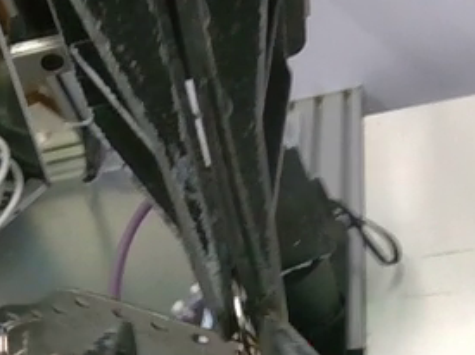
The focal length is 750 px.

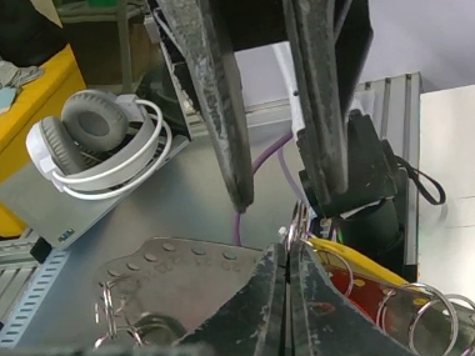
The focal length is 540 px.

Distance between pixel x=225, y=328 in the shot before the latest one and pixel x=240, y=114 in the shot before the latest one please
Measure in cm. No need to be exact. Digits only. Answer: 4
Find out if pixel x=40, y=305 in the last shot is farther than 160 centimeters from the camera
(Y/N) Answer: N
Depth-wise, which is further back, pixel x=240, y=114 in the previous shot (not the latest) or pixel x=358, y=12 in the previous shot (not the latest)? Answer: pixel x=358, y=12 in the previous shot (not the latest)
